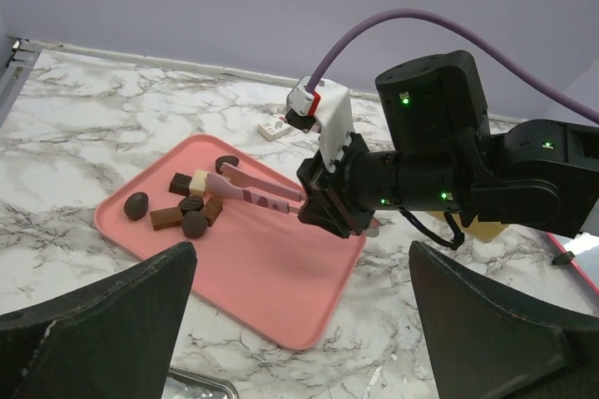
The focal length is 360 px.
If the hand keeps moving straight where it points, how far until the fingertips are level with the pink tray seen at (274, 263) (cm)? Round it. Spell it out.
Sixteen centimetres
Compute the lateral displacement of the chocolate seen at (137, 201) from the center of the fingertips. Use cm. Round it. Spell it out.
Left by twenty-one centimetres
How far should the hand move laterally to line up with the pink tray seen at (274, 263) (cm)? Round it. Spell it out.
Left by five centimetres
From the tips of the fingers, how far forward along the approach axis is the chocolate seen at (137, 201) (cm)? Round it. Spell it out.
Twenty centimetres
